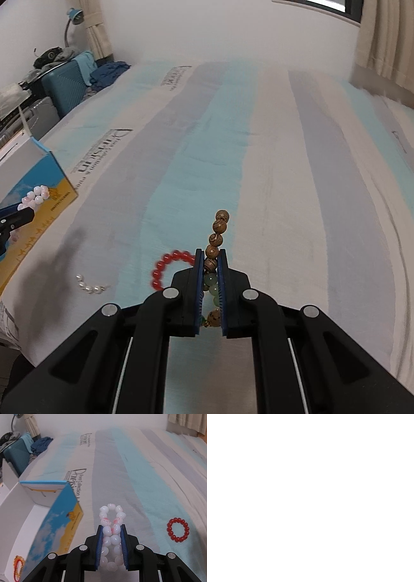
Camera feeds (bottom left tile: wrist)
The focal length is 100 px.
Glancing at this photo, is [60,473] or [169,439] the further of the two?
[169,439]

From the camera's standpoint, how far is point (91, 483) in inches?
15.56

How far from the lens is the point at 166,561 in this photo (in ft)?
0.18

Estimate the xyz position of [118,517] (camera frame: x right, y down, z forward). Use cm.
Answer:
(1.9, 2.5, 12.9)

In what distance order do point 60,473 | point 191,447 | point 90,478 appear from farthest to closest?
point 191,447 > point 60,473 > point 90,478

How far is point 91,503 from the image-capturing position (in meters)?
0.32

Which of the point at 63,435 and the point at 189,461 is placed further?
the point at 63,435

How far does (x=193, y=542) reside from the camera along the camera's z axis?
0.18 meters

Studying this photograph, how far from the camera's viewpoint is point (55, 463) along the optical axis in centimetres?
57.8

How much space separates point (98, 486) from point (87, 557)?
31.7 cm

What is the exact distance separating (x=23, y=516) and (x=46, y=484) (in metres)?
0.19

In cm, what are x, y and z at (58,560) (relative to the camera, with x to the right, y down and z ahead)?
(-3.6, 4.8, 6.5)

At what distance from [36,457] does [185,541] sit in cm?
114.2

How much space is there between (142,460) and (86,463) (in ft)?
0.97

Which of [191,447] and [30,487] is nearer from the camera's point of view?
[30,487]

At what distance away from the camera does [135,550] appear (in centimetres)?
7.1

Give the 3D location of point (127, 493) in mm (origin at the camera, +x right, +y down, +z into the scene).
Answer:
(79, -16, 337)

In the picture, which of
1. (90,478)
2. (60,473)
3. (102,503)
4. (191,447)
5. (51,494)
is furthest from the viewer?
(191,447)

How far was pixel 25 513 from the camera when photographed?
0.30 metres

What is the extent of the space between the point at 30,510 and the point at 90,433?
825 mm

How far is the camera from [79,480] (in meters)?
0.42

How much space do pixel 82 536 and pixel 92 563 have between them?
19.5 cm

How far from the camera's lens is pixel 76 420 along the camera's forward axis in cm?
81.0
